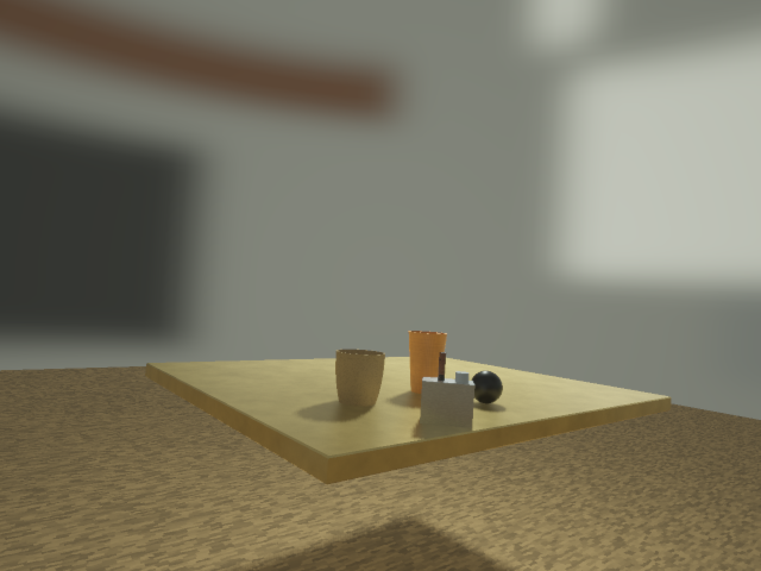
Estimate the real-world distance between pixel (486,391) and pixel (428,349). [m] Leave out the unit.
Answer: 0.13
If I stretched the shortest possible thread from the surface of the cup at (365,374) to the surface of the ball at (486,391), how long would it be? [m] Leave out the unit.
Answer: 0.16
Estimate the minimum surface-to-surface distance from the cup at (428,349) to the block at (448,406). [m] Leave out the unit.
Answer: 0.18
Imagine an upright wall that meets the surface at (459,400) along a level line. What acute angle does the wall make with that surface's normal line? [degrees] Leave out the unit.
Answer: 90
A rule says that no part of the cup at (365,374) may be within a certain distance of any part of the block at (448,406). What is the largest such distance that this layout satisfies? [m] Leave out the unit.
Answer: 0.08
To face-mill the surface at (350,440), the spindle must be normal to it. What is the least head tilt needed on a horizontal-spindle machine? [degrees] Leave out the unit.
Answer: 90
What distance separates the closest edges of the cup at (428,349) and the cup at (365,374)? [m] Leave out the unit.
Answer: 0.11
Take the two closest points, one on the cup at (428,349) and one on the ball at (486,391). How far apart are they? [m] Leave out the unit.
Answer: 0.07
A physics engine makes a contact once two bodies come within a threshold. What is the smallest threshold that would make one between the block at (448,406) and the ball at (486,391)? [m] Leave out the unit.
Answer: 0.13
